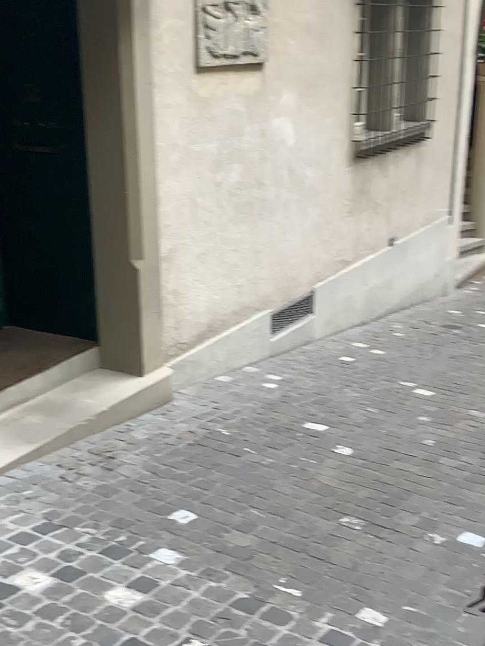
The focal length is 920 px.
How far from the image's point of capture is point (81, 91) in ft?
15.8

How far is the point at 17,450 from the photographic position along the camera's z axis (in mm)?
4108

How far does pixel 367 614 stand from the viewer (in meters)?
3.05

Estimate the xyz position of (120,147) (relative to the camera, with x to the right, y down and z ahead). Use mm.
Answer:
(-622, -891, 4695)

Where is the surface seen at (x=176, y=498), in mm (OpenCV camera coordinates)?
(-278, 740, 3858)

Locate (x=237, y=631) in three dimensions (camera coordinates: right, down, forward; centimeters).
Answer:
(-2, 97, 286)

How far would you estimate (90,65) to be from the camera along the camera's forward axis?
4.73 meters

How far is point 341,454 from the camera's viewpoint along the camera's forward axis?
14.8ft

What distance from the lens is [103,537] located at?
3436 mm

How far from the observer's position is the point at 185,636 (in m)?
2.80

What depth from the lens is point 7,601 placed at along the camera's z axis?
290 cm

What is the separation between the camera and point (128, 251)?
484 centimetres
